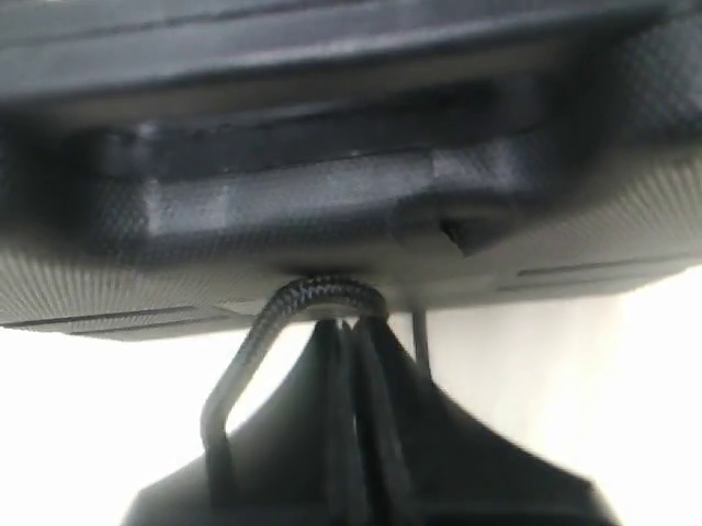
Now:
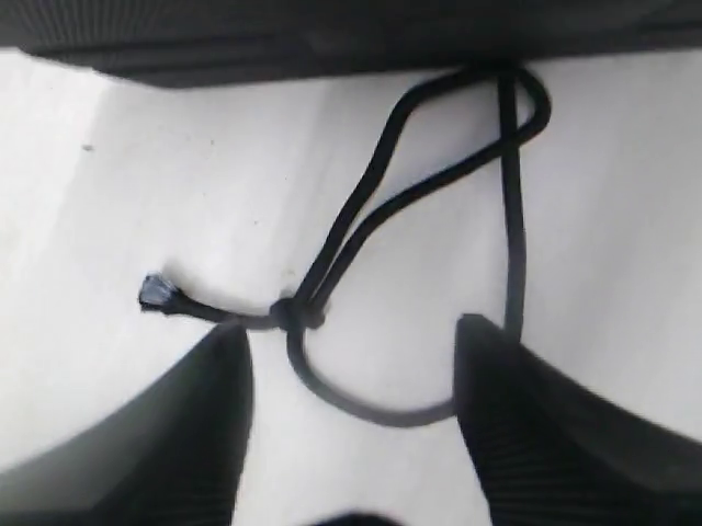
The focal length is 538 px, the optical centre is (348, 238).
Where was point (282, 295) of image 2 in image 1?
out of view
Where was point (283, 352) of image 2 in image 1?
out of view
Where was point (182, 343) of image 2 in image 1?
out of view
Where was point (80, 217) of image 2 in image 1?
[57, 475]
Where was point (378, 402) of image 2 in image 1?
out of view
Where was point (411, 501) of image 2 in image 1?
out of view
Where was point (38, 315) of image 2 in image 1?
out of view
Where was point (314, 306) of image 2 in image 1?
out of view
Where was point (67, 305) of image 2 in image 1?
out of view
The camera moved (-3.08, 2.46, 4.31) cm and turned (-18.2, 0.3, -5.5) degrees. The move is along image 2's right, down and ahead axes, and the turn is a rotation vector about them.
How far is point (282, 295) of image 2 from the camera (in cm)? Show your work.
Match in image 1: out of view, so can't triangulate
Estimated depth ≈ 25.9 cm
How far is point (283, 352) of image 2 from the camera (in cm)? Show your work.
Match in image 1: out of view, so can't triangulate
Estimated depth ≈ 26.1 cm
